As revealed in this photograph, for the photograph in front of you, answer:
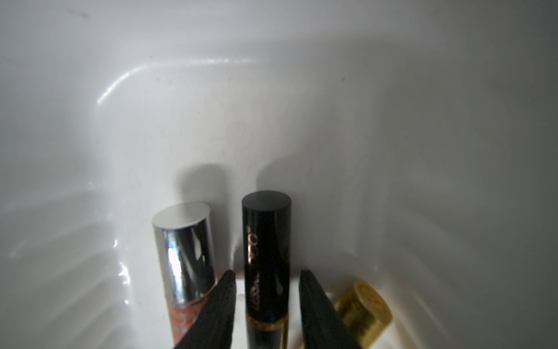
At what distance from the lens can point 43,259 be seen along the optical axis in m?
0.07

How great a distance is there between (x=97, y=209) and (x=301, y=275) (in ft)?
0.31

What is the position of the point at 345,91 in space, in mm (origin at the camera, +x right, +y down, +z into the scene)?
(27, -26, 70)

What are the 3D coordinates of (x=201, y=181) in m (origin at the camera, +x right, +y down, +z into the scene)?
(-0.030, 0.005, 0.087)

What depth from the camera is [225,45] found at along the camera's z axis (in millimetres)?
68

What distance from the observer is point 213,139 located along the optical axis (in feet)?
0.27

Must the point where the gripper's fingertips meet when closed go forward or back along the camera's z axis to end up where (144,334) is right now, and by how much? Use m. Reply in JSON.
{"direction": "forward", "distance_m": 0.025}

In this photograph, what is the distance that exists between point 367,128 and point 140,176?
0.10 meters

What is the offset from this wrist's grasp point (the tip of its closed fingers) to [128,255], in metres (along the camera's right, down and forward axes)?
(-0.074, -0.009, 0.006)

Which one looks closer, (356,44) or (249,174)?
(356,44)

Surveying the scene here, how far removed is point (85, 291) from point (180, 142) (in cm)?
8.1

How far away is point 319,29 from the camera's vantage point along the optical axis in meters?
0.06

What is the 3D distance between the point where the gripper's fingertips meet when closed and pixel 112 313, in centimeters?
9.0

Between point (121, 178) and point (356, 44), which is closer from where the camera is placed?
point (356, 44)

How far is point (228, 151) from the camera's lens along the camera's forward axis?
8.2 centimetres

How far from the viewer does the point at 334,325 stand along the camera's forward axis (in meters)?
0.06

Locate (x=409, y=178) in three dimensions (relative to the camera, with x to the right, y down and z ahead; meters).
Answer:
(0.054, 0.003, 0.076)

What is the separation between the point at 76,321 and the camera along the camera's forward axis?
91 millimetres

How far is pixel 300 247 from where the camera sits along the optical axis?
0.09 m

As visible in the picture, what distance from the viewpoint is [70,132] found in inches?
2.88

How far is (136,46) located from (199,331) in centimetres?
9.1

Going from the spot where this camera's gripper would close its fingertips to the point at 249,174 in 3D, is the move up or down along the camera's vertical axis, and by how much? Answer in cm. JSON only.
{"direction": "up", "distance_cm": 4.9}

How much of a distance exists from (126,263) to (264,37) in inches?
4.73

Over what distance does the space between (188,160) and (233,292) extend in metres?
0.06
